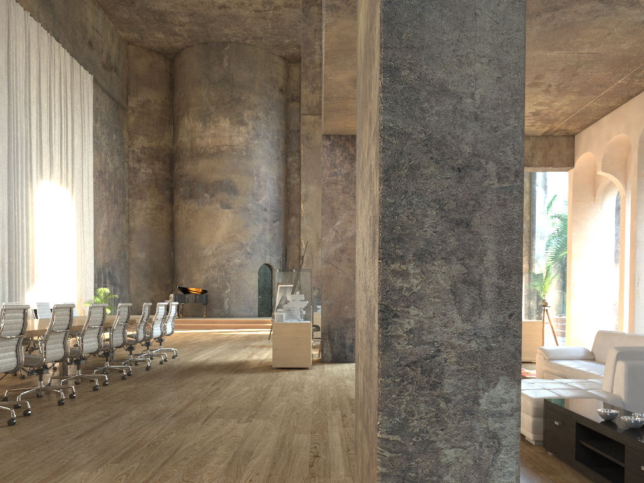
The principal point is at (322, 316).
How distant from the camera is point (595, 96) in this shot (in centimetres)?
752

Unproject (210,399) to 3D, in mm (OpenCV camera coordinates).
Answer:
(-1204, 893, 5959)

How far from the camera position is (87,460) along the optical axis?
3.68 meters

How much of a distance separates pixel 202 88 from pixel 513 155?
2342 centimetres

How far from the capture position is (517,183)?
169 centimetres

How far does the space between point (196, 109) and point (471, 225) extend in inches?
919

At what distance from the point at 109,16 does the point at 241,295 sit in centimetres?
1146

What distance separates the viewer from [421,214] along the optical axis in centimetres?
170

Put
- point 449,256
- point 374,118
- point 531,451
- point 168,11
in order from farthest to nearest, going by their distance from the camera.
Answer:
point 168,11, point 531,451, point 374,118, point 449,256

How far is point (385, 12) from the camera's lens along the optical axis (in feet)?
5.51

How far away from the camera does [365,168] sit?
7.33 ft

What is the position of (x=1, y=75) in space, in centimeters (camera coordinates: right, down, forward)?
(-782, -588, 1348)

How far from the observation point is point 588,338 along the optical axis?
9.47m

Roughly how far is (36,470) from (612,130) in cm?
848

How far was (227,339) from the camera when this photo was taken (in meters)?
15.0

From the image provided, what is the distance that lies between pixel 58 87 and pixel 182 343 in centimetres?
914

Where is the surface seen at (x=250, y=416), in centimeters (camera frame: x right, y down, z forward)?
(-66, 92, 509)

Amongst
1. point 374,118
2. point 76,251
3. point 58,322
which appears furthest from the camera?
point 76,251

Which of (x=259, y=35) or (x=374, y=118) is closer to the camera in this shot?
(x=374, y=118)

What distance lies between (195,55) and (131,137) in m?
4.28

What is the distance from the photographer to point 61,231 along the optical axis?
16659mm

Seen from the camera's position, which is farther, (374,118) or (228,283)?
(228,283)

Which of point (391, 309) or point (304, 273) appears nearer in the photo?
point (391, 309)
